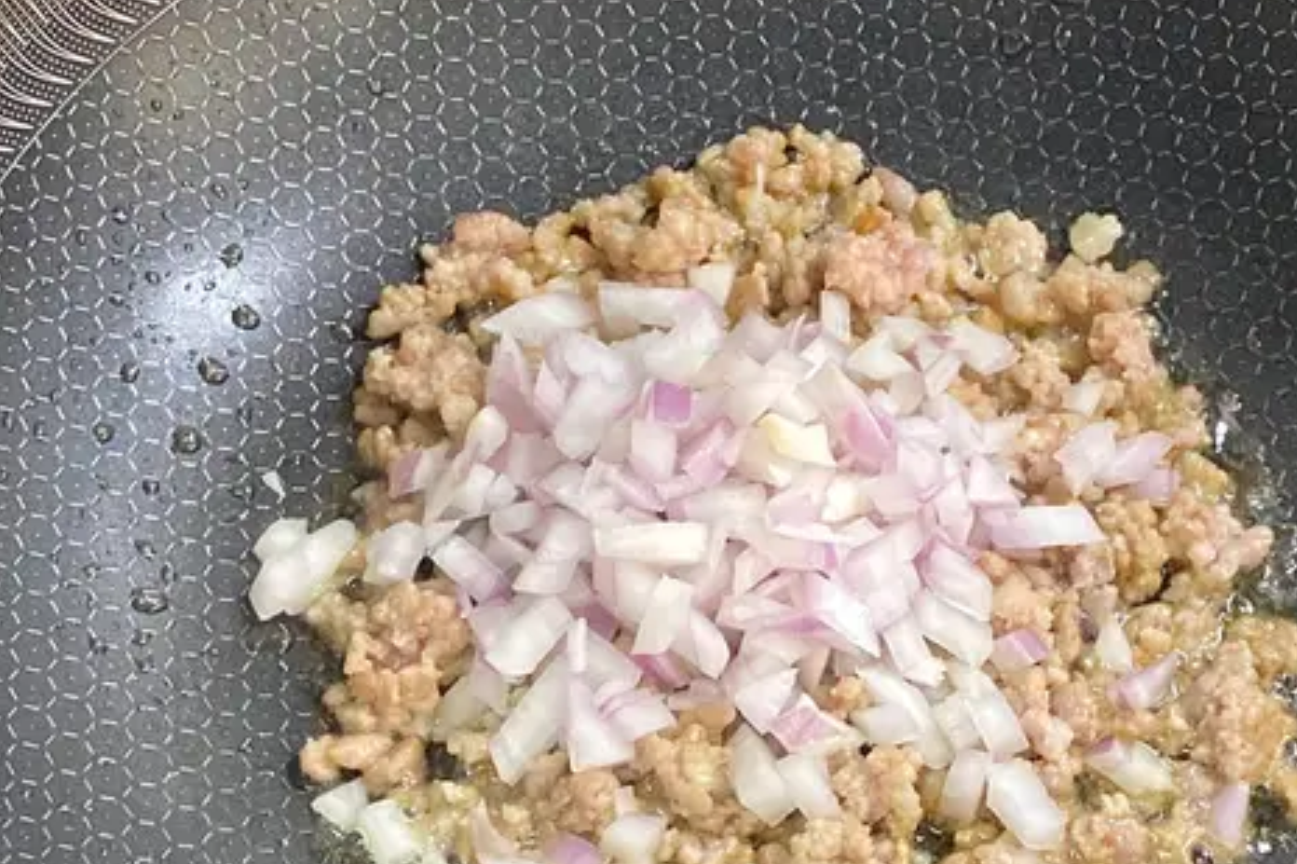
From the viewpoint of this photo, the browned minced meat @ 881,859 is 58.4 cm away.
